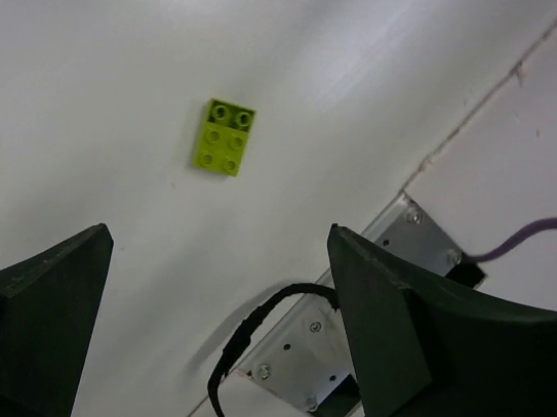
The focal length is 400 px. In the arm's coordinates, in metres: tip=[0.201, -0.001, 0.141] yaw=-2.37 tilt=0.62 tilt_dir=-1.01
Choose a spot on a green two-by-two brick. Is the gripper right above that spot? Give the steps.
Green two-by-two brick: at (227, 124)
Spot straight below the gripper: (198, 166)
Offset right in the image ≈ 0.020 m
Offset up in the image ≈ 0.026 m
Image right, in the arm's axes = (cos(yaw), sin(yaw)) = (cos(-2.37), sin(-2.37)) = (-0.717, -0.697)
Image up, in the arm's axes = (-sin(yaw), cos(yaw)) = (0.697, -0.717)
Move = offset right × image right + offset up × image up = 0.020 × (-0.717, -0.697) + 0.026 × (0.697, -0.717) = (0.004, -0.033) m
Goal = tip + move = (0.201, -0.001) + (0.004, -0.033) = (0.205, -0.034) m
Length of the move = √(0.004² + (-0.033)²) = 0.033 m
Lined up (within 0.02 m)? 0.033 ≥ 0.02, so no
